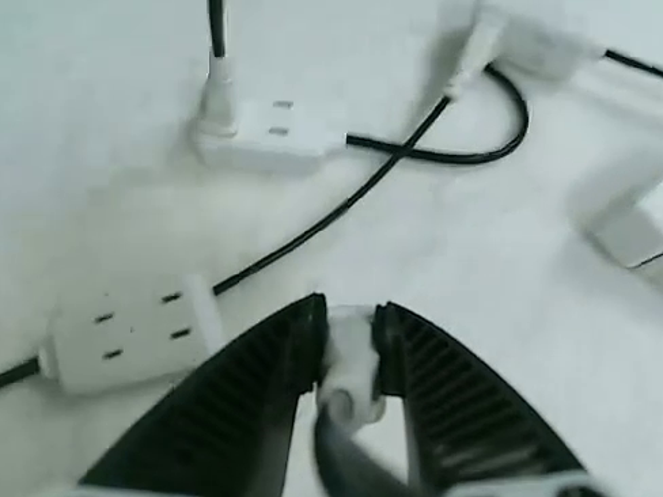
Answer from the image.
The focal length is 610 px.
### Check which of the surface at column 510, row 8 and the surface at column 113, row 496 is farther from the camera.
the surface at column 510, row 8

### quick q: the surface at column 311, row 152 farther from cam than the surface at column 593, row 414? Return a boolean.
true

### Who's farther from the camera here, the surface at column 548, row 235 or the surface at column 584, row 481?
the surface at column 548, row 235

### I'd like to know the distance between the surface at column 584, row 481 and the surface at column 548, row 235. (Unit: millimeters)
176mm

